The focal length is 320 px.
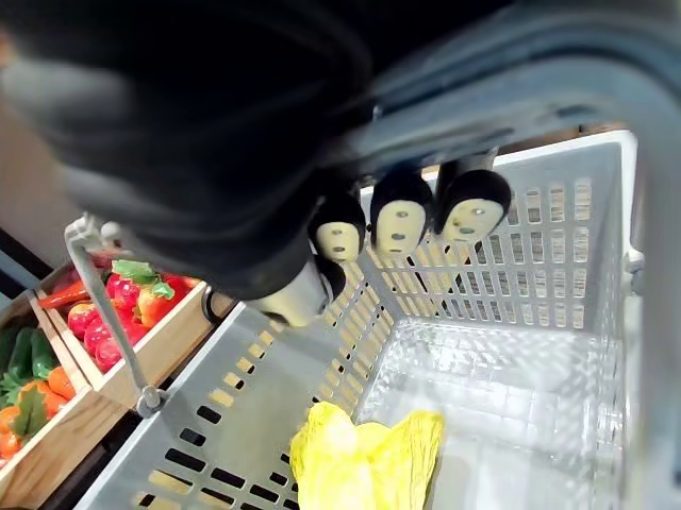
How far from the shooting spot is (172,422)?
0.213 m

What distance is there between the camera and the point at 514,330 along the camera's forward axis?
331mm

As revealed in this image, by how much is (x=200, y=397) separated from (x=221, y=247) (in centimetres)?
19.6

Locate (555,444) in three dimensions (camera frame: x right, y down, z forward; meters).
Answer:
(0.179, 0.143, 0.257)

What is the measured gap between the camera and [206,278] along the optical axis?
8.3 cm

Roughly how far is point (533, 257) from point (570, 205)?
5.4 centimetres

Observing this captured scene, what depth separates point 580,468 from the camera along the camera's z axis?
0.814ft

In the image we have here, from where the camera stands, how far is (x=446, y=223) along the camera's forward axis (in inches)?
3.72

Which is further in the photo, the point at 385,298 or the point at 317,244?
the point at 385,298

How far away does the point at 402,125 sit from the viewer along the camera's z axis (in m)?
0.067

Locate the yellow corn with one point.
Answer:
(363, 457)

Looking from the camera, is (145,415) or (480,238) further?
(145,415)

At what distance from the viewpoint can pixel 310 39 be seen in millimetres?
48

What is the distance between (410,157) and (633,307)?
0.108 metres

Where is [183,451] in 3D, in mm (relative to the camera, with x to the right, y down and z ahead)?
(-99, 123, 214)

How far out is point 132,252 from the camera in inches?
3.11

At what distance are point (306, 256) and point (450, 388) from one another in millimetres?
293

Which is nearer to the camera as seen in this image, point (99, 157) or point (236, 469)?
point (99, 157)
